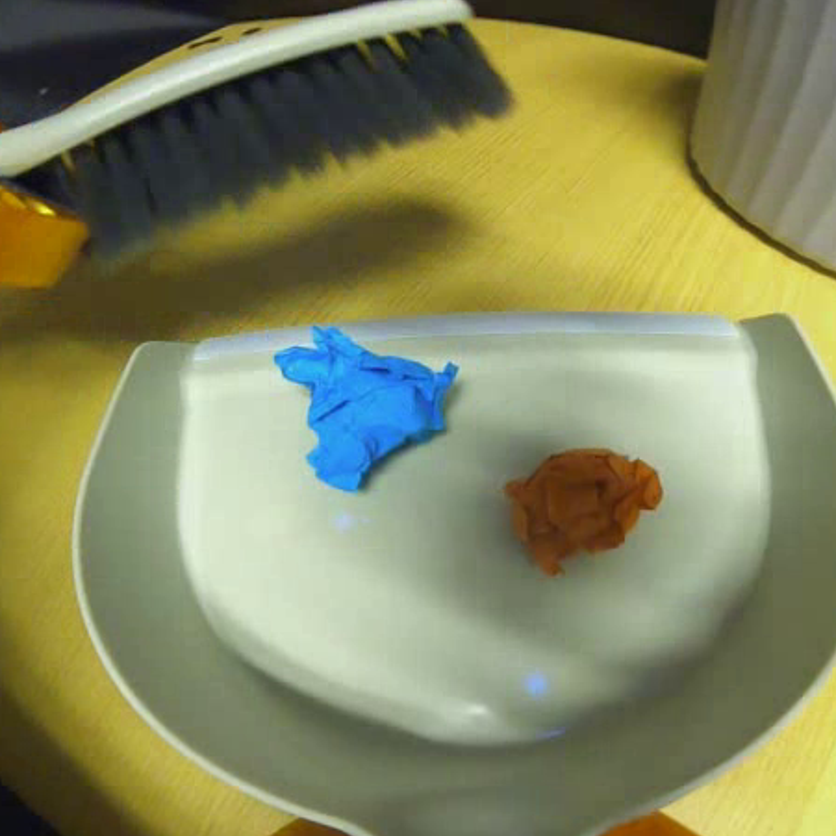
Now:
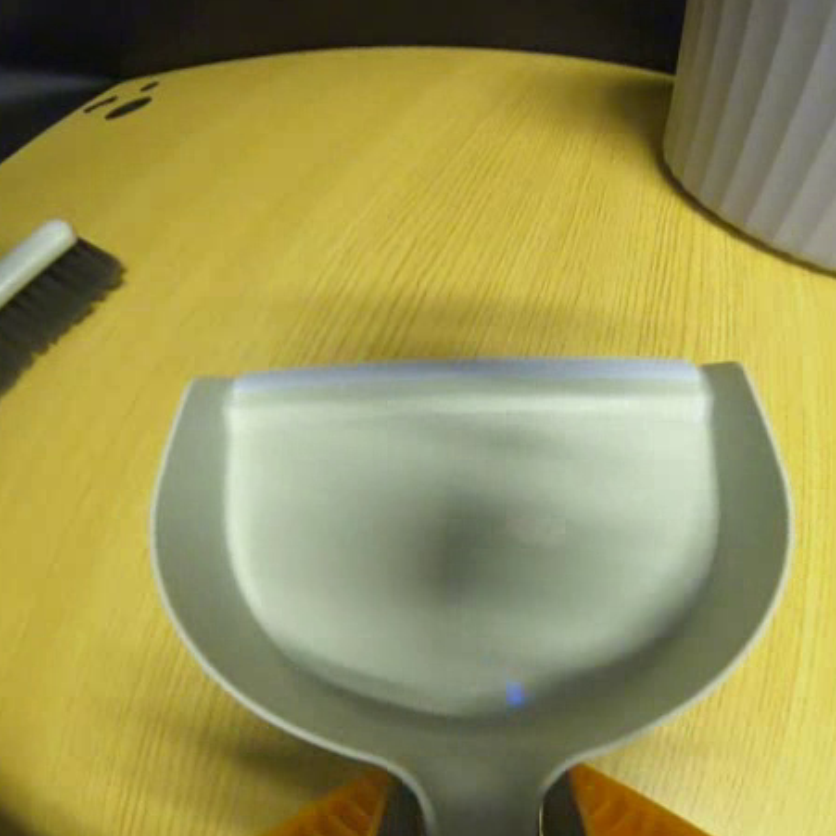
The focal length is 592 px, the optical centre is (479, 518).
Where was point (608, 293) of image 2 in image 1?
[582, 259]
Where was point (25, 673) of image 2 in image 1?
[0, 512]
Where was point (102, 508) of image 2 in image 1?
[98, 386]
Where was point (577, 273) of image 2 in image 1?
[559, 238]
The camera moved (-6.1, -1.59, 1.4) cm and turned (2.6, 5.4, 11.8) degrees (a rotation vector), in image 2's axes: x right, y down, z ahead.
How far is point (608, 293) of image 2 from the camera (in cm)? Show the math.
Match in image 1: (582, 259)
Lens distortion: too large to triangulate
Depth by eye ~ 24.3 cm
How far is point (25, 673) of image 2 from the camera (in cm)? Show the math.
Match in image 1: (0, 512)
Lens distortion: too large to triangulate
Depth by eye ~ 17.6 cm
